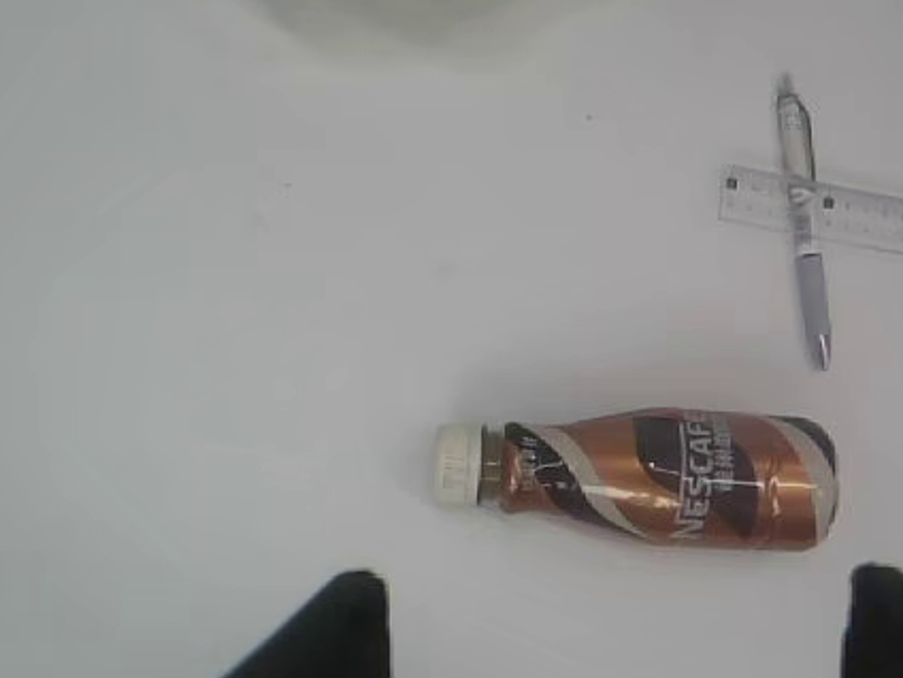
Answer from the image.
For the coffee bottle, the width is 5 cm.
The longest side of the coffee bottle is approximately 16 cm.
